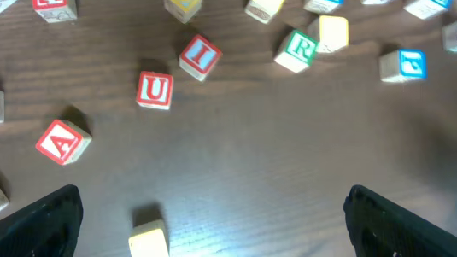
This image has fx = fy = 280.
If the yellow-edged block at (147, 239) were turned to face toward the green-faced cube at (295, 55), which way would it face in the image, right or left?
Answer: right
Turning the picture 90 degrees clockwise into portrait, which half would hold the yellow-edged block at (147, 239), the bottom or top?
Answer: top
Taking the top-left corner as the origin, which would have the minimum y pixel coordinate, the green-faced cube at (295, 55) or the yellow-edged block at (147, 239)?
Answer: the green-faced cube
